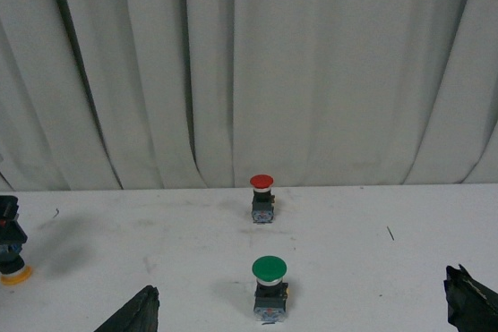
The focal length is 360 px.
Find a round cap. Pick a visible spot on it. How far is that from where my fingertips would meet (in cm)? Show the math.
Where the fingertips would meet: pixel (289, 287), depth ~ 10.0 cm
Round cap: pixel (270, 268), depth ~ 39.6 cm
Forward = object depth - fingertip depth = 39.6 - 10.0 = 29.6 cm
Right of the fingertips ~ 0.2 cm
Down from the fingertips ~ 4.5 cm
Distance = sqrt(forward**2 + right**2 + down**2) = sqrt(29.6**2 + 0.2**2 + 4.5**2) = 29.9 cm
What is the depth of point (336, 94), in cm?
59.0
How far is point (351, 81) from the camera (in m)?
0.58
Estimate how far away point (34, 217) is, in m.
0.64
